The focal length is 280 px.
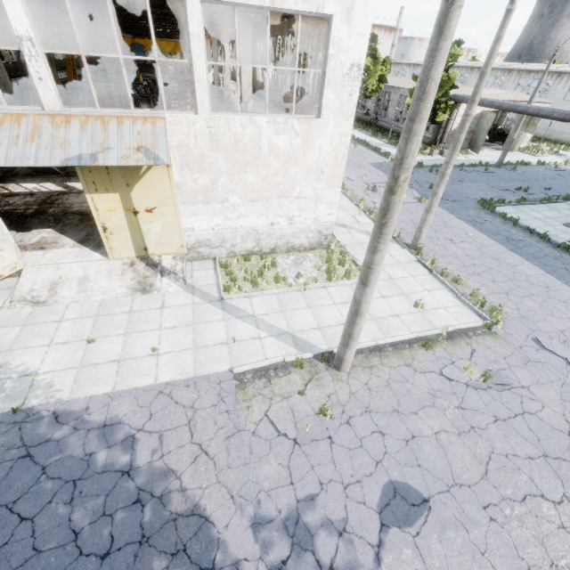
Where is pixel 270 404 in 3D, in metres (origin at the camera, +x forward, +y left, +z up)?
(7.28, 0.38, -3.06)

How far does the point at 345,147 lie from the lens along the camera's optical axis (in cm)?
1076

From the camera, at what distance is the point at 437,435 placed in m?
6.94

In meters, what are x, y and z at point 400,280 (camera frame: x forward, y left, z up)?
(11.92, -4.82, 0.20)

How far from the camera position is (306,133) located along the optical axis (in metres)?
10.1

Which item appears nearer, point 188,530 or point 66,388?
point 188,530

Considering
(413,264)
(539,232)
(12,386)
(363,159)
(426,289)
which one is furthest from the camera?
(363,159)

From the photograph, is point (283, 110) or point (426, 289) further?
point (283, 110)

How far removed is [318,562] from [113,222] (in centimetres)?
1110

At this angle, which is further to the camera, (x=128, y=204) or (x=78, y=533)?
(x=128, y=204)

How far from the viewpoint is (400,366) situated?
27.8 ft

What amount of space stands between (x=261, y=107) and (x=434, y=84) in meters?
16.4

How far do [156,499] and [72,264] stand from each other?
898cm

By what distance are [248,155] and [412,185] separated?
53.4 feet

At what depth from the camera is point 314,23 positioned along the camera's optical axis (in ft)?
38.3

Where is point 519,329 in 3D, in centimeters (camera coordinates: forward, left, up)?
(1002, -825, -158)

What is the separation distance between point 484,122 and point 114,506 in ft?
135

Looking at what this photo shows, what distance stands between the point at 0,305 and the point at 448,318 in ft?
50.1

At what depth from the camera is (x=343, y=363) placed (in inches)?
312

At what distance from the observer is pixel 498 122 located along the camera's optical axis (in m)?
37.9

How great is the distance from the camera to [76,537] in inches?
201

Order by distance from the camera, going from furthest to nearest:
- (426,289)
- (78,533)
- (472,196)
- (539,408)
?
(472,196), (426,289), (539,408), (78,533)

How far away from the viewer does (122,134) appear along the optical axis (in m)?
8.11
